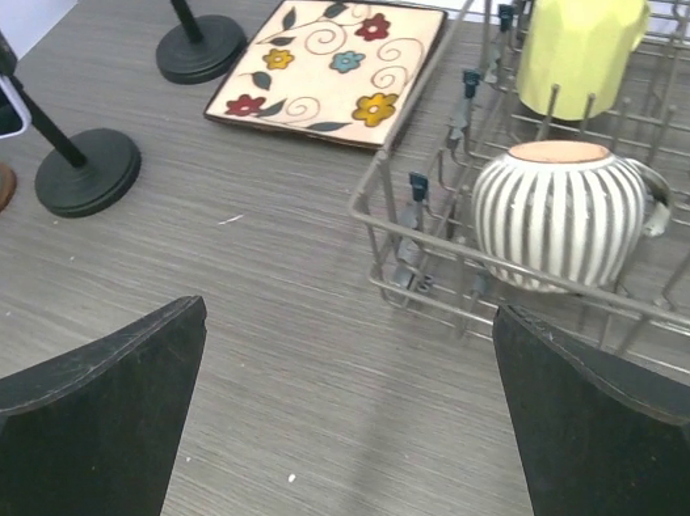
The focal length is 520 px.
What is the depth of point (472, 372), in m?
0.375
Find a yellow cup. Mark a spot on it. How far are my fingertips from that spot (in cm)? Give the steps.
Where the fingertips would meet: pixel (346, 318), depth ≈ 14.9 cm
Yellow cup: pixel (588, 24), depth ≈ 36.0 cm
Forward = object depth − fingertip depth = 36.0 − 14.9 = 21.1 cm
Right of the fingertips ≈ 16.7 cm
Down from the fingertips ≈ -18.2 cm
Total distance = √(forward² + right² + down²) = √(21.1² + 16.7² + (-18.2)²) = 32.5 cm
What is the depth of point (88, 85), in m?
0.625
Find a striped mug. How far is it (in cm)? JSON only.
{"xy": [556, 204], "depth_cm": 27.9}
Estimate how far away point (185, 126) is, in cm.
55.9
